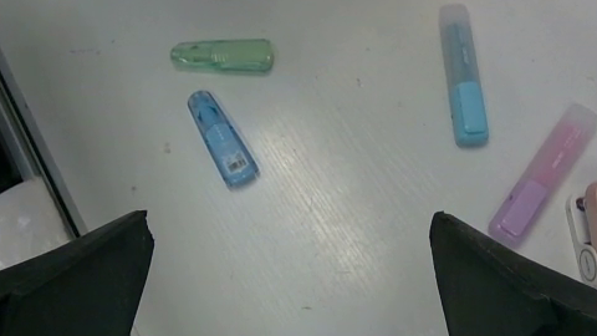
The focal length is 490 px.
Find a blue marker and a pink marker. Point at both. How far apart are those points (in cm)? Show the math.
Blue marker: at (464, 91), depth ≈ 36.2 cm
Pink marker: at (544, 172), depth ≈ 34.0 cm
Gap in the image plane ≈ 7.7 cm
Depth gap = 36.2 − 34.0 = 2.2 cm
Total distance = √(gap in the image plane² + depth gap²) = √(7.7² + 2.2²) = 8.0 cm
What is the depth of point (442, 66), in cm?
38.7
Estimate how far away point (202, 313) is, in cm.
34.0
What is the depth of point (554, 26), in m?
0.390
